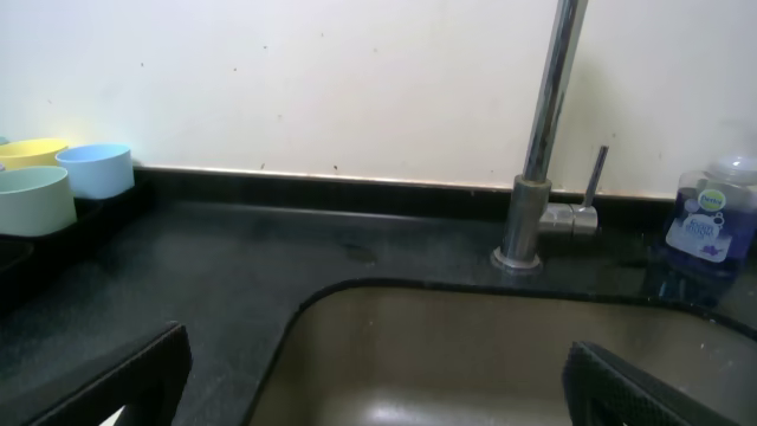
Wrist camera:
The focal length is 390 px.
(1) Suppose you drive the end effector forward by 70cm. Would you still come up short of the faucet?
(A) Yes (B) No
Solution: (B)
(2) The faucet: left or right of the hand?
(A) left (B) right
Solution: (B)
